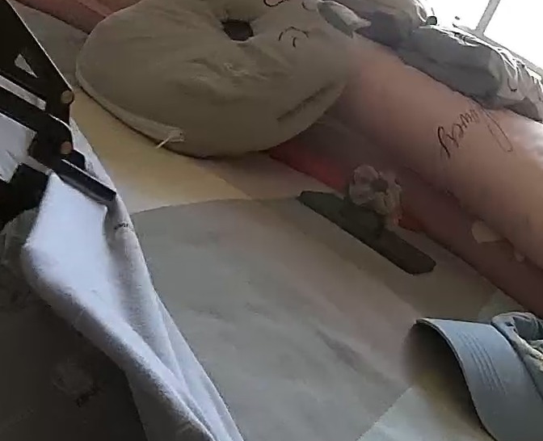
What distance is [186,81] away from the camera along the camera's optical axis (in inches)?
25.72

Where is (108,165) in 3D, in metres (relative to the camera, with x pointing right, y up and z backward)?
(-0.145, 0.052, -0.530)

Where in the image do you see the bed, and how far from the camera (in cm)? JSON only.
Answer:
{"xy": [326, 338], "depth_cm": 41.2}

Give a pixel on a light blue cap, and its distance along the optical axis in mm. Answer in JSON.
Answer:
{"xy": [528, 385], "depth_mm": 424}

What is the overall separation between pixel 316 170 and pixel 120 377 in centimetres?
55.3

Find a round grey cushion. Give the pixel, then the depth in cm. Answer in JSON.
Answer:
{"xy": [206, 70], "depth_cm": 66.8}

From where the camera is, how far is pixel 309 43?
28.30 inches

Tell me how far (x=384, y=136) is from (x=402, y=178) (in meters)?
0.06

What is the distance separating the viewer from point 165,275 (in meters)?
0.39

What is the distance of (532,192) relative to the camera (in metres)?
0.69

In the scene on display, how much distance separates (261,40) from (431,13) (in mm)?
325

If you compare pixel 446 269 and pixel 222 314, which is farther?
pixel 446 269

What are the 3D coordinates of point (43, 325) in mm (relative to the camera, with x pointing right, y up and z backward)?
(-111, -49, -275)

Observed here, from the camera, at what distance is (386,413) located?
1.181ft

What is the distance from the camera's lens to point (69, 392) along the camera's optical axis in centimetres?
24.5

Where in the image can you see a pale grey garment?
[116, 304]

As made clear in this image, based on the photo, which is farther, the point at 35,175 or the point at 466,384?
the point at 466,384

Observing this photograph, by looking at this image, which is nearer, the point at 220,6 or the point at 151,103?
the point at 151,103

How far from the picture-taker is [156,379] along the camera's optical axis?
149mm

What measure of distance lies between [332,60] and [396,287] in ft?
1.01

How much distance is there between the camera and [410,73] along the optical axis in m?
0.78
